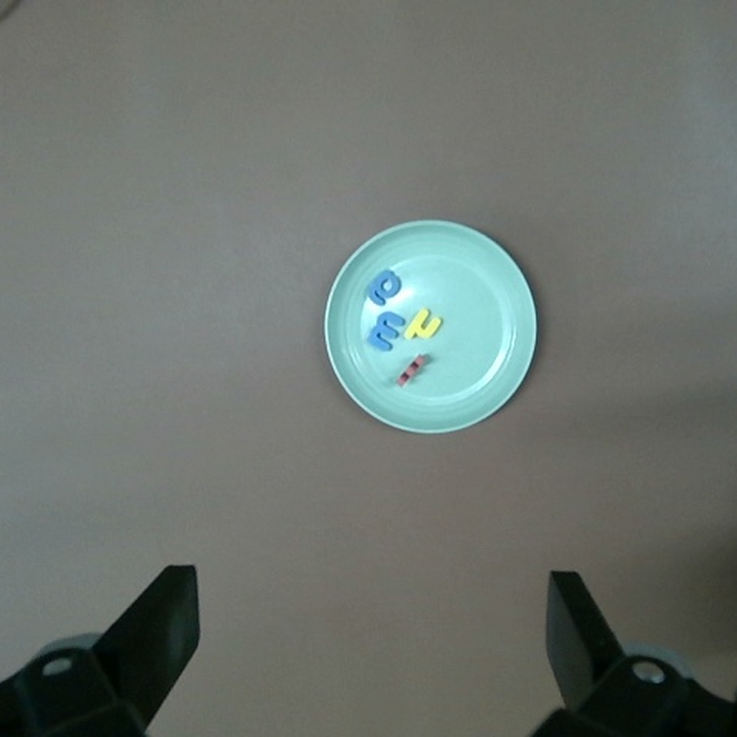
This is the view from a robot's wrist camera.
### Could you estimate how far the pale mint-green plate is from the camera? No need to be exact.
Around 57 cm.

### Please work out how wide the pale mint-green plate is. No need to be exact.
Around 20 cm.

